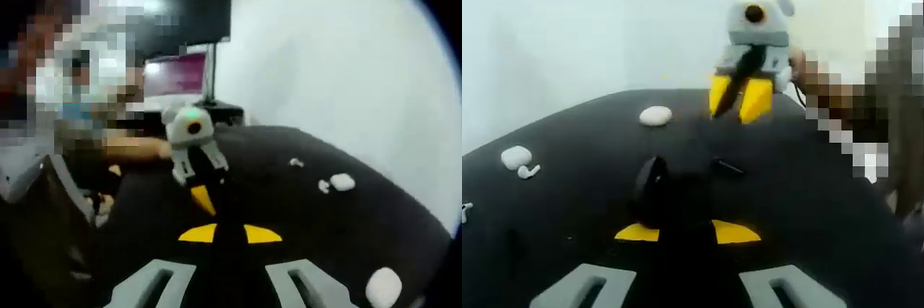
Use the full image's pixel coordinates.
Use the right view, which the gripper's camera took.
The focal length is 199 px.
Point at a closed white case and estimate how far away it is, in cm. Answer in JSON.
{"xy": [656, 115], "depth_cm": 34.0}
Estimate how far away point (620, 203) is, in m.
0.145
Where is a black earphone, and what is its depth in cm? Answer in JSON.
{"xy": [727, 167], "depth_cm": 19.2}
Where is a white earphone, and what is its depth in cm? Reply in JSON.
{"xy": [529, 172], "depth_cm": 17.6}
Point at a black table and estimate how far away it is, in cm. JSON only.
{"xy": [832, 208], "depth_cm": 11.3}
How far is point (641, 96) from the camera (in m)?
0.657
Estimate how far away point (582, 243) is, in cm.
10.1
